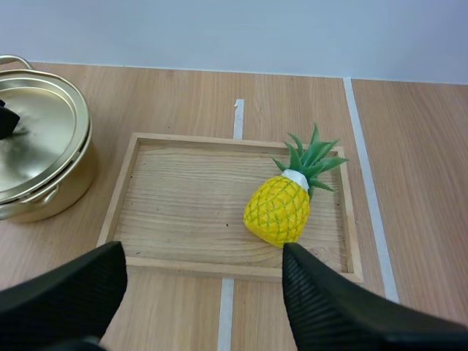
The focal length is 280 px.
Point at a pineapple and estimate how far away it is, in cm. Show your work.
Position in the image: (276, 212)
Edges: (264, 239), (322, 142)
Size in the image = √((322 − 264)² + (239 − 142)²) = 113 px
Real size ≈ 11.3 cm
Distance = focal length × real size ÷ size in the image = 280 × 11.3 ÷ 113 = 28.0 cm
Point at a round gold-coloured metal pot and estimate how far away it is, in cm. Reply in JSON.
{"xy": [47, 156], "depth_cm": 27.5}
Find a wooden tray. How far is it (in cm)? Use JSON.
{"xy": [184, 190], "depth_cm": 32.9}
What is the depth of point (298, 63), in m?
0.42
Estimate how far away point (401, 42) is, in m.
0.38
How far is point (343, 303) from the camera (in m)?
0.07
